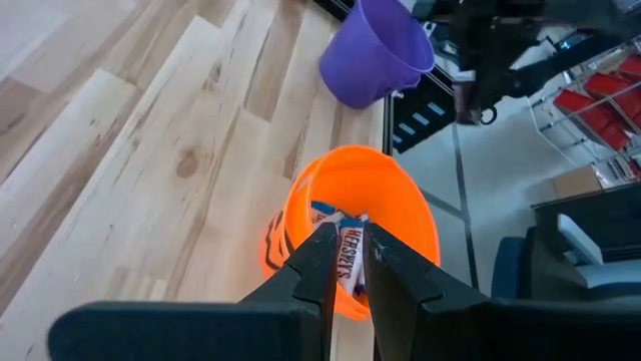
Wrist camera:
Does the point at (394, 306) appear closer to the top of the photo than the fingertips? No.
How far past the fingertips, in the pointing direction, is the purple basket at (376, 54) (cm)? Still 35.1 centimeters.
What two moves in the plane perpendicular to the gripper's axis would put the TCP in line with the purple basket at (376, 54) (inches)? It's 2.3 inches to the right and 2.7 inches up in the gripper's frame.
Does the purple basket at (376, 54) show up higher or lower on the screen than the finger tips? The purple basket at (376, 54) is higher in the image.
